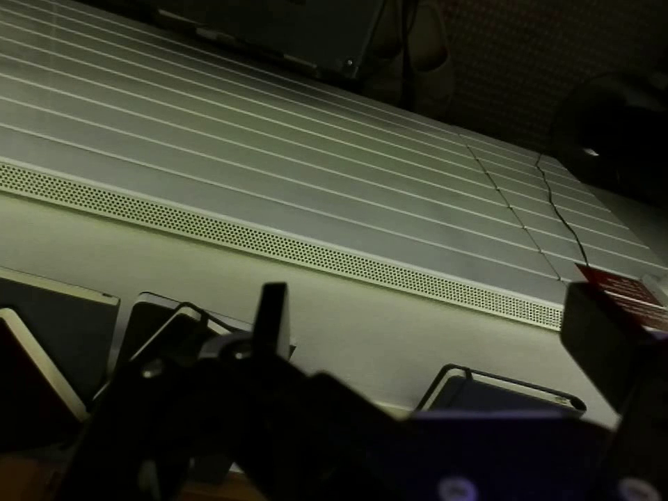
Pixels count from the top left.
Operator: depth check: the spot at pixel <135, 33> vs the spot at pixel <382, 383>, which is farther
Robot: The spot at pixel <135, 33>.
